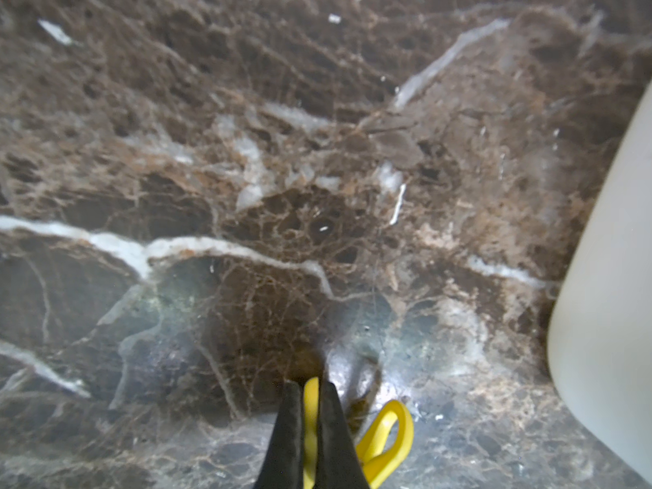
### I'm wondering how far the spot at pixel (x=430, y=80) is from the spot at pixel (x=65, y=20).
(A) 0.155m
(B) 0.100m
B

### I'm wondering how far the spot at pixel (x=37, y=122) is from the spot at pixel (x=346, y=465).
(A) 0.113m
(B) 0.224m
A

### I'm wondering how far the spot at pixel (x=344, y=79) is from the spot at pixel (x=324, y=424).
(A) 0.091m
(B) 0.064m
A

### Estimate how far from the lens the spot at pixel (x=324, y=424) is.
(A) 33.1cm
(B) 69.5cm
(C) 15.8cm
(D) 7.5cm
D

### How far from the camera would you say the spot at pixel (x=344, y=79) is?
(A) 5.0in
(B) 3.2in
B

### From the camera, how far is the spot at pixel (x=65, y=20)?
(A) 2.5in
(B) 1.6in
A

